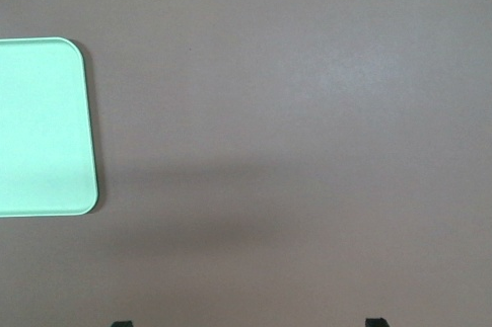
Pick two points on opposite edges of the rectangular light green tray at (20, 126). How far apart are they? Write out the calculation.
True size ≈ 26.7 cm
Opposite edges: (18, 39), (23, 214)
Apparent size = sqrt((23 - 18)^2 + (214 - 39)^2) = 175 px
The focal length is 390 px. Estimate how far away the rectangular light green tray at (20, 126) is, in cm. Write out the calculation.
Depth = focal length * true size / apparent size = 390 * 26.7 / 175 = 59.5 cm
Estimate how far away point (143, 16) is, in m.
0.565
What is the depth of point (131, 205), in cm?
61.6
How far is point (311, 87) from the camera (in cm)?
57.8
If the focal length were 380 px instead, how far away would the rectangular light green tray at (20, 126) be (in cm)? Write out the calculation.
Depth = focal length * true size / apparent size = 380 * 26.7 / 175 = 58.0 cm
